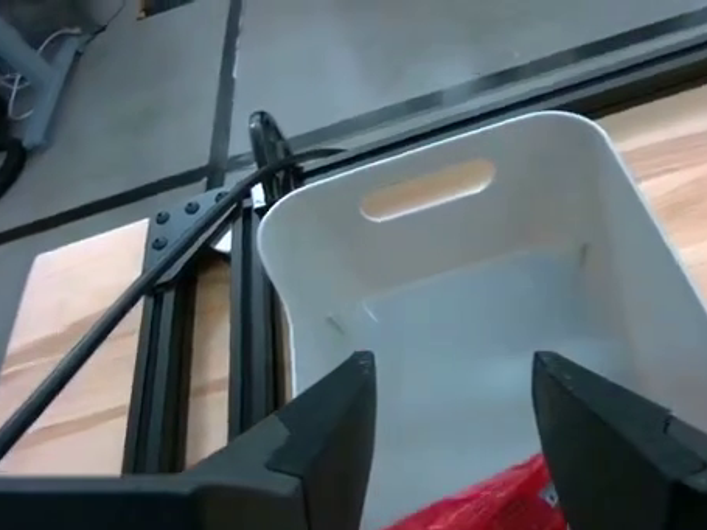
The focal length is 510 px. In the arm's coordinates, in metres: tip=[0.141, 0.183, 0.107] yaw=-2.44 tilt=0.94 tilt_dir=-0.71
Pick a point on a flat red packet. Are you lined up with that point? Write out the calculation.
Flat red packet: at (484, 513)
Going straight down, the gripper lands at: (495, 479)
Gap right in the picture ≈ -0.006 m
Gap up in the picture ≈ -0.013 m
Picture right, in the arm's axes = (cos(yaw), sin(yaw)) = (cos(-2.44), sin(-2.44)) = (-0.764, -0.645)
Picture up, in the arm's axes = (-sin(yaw), cos(yaw)) = (0.645, -0.764)
Move = gap right × picture right + gap up × picture up = -0.006 × (-0.764, -0.645) + (-0.013) × (0.645, -0.764) = (-0.004, 0.014) m
Target = tip + move = (0.141, 0.183) + (-0.004, 0.014) = (0.137, 0.197) m
Length of the move = √((-0.004)² + 0.014²) = 0.015 m
Lined up (within 0.02 m)? 0.015 < 0.02, so yes
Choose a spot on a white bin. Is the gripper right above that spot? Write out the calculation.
White bin: at (532, 266)
Going straight down, the gripper lands at: (495, 479)
Gap right in the picture ≈ 0.026 m
Gap up in the picture ≈ 0.099 m
Picture right, in the arm's axes = (cos(yaw), sin(yaw)) = (cos(-2.44), sin(-2.44)) = (-0.764, -0.645)
Picture up, in the arm's axes = (-sin(yaw), cos(yaw)) = (0.645, -0.764)
Move = gap right × picture right + gap up × picture up = 0.026 × (-0.764, -0.645) + 0.099 × (0.645, -0.764) = (0.044, -0.092) m
Target = tip + move = (0.141, 0.183) + (0.044, -0.092) = (0.185, 0.091) m
Length of the move = √(0.044² + (-0.092)²) = 0.102 m
Lined up (within 0.02 m)? 0.102 ≥ 0.02, so no
